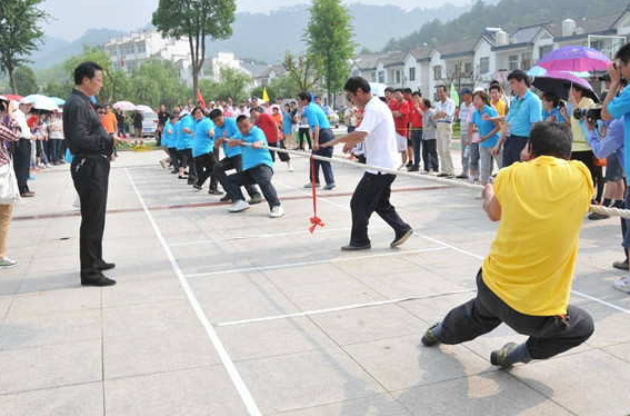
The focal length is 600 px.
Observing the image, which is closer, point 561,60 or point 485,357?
point 485,357

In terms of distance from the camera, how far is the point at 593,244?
7062 millimetres

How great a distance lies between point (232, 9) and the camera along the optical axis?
184ft

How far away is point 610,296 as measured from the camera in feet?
17.0

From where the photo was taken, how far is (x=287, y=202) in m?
11.0

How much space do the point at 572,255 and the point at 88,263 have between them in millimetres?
4549

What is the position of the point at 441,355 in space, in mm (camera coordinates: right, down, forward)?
(861, 1000, 4080)

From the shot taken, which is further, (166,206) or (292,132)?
(292,132)

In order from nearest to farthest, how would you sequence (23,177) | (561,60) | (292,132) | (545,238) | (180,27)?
(545,238)
(561,60)
(23,177)
(292,132)
(180,27)

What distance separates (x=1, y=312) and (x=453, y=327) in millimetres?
3894

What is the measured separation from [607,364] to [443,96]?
1064 cm

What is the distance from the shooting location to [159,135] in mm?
28652

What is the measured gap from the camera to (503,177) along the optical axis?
11.2 feet

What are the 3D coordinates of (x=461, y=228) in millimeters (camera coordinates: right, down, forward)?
(2014, 282, 8225)

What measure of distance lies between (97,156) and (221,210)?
4.41m

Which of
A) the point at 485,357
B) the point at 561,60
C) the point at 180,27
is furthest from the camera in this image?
the point at 180,27

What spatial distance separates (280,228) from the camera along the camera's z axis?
28.5 ft

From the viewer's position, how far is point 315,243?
7.66 metres

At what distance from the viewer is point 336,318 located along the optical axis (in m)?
4.84

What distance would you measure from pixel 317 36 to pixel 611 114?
47.5 meters

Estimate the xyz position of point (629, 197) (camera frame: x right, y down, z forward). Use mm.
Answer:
(2735, -92, 5197)

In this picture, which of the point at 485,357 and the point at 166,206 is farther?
the point at 166,206

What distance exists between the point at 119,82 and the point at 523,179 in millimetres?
67110
